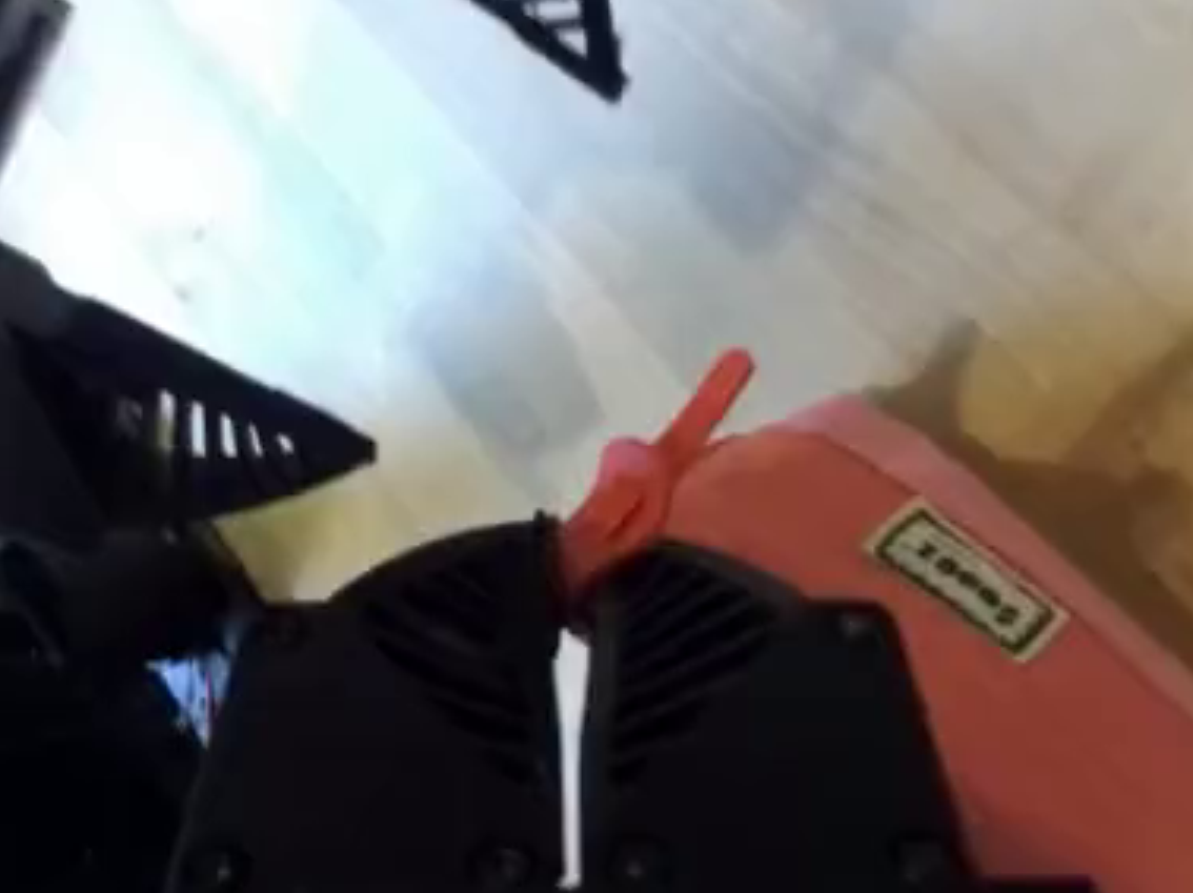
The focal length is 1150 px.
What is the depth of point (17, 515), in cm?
23.6
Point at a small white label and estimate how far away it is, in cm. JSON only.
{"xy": [954, 575], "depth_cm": 23.0}
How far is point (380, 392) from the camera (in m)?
0.381
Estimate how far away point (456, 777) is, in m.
0.123
